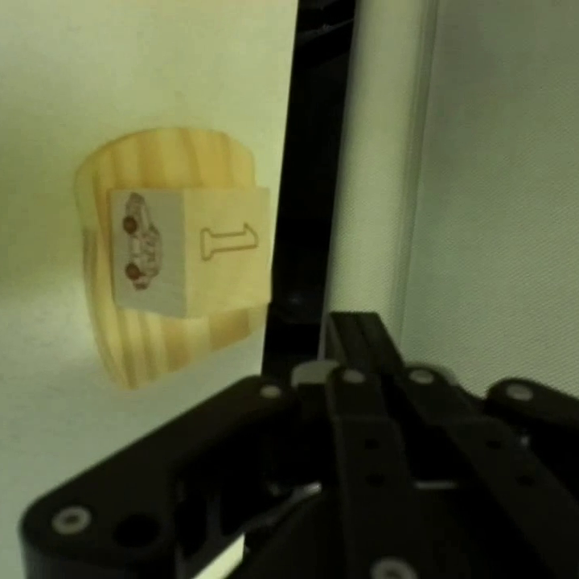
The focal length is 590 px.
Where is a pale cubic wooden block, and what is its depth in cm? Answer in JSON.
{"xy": [190, 254], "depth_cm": 13.9}
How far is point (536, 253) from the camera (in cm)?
23.1
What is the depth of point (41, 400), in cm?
15.8
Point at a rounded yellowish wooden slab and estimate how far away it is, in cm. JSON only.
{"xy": [168, 158], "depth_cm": 16.9}
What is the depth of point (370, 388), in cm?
12.3
